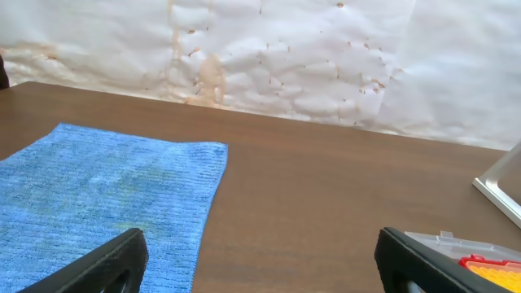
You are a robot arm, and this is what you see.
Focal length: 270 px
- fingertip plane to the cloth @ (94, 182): 20 cm.
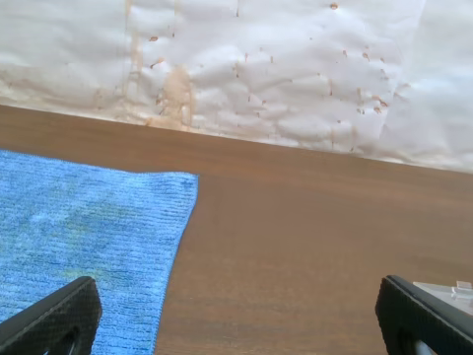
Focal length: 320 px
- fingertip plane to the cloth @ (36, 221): 20 cm.
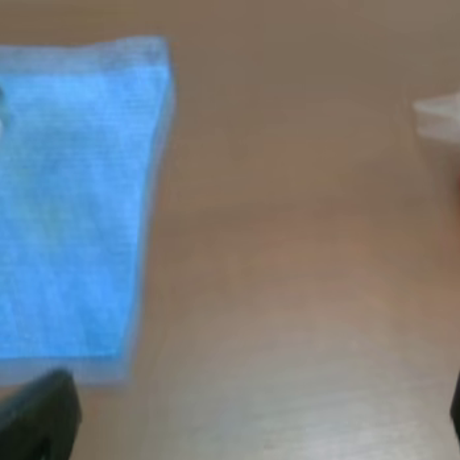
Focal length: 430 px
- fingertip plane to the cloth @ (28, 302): 15 cm.
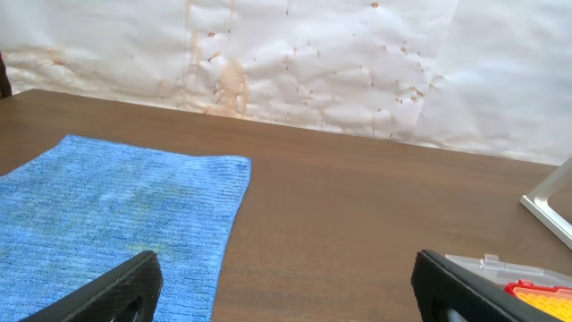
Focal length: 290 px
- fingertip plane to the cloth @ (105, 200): 20 cm.
